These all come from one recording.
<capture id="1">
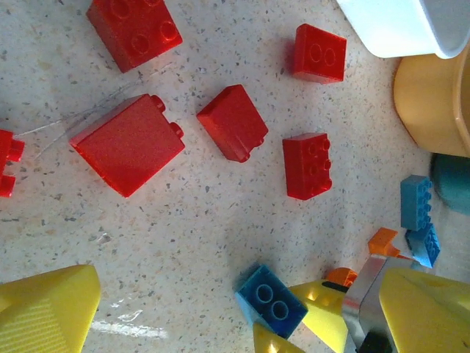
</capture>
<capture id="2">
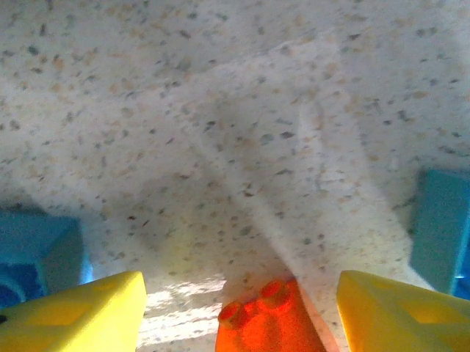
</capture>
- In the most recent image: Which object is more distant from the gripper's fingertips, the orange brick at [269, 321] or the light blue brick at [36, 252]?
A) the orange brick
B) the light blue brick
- B) the light blue brick
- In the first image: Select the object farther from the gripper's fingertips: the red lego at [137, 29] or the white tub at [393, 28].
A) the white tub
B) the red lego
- A) the white tub
